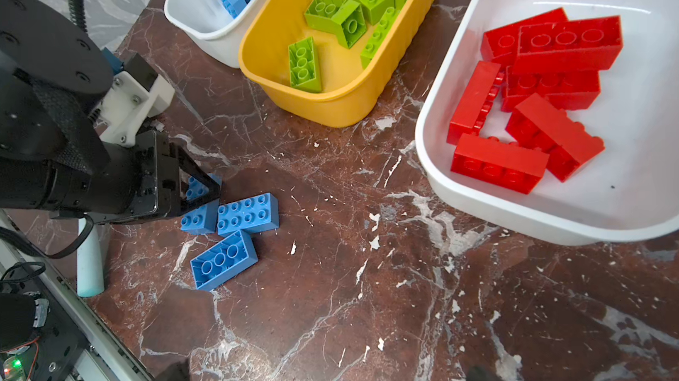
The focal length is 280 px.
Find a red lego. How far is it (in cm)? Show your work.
Location: (509, 165)
Opposite edges: (493, 183), (505, 143)
Span in pixels = √((505 − 493)² + (183 − 143)²) = 42 px
Real span ≈ 3.3 cm
Depth = focal length × real span / span in pixels = 280 × 3.3 / 42 = 22.0 cm
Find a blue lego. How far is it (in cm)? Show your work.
Location: (229, 257)
Opposite edges: (194, 278), (252, 243)
Span in pixels = √((252 − 194)² + (278 − 243)²) = 68 px
Real span ≈ 7.1 cm
Depth = focal length × real span / span in pixels = 280 × 7.1 / 68 = 29.2 cm
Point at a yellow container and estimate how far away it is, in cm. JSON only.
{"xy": [354, 86], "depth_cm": 24.4}
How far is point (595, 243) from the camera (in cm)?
21.2
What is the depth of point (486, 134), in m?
0.26
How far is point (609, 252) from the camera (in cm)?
20.8
